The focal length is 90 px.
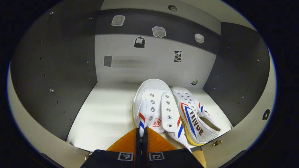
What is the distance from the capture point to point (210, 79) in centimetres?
38.8

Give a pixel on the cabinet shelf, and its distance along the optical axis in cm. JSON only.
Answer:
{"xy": [101, 115], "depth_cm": 20.3}

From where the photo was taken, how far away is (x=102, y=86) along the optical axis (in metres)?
0.32

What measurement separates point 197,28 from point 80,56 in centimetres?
42.4

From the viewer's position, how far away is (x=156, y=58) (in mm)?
324

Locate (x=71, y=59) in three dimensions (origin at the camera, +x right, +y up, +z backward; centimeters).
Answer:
(-17.0, 6.6, -13.7)

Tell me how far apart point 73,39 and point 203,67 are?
50.3 cm

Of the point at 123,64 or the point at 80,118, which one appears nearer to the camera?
the point at 80,118

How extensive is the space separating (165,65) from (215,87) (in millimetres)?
272

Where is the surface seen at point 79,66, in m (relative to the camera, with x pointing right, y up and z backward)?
(-0.180, 0.053, -0.178)

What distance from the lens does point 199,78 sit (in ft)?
1.35

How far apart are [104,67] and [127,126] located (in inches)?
10.03

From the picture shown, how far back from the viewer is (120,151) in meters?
0.06

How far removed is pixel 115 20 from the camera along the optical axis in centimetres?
21.3

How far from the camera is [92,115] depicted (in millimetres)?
193

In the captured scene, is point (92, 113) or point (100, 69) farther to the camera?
point (100, 69)

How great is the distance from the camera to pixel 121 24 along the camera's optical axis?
0.743ft

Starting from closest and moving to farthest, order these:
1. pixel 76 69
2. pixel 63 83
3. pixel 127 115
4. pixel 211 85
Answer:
pixel 63 83 → pixel 76 69 → pixel 127 115 → pixel 211 85
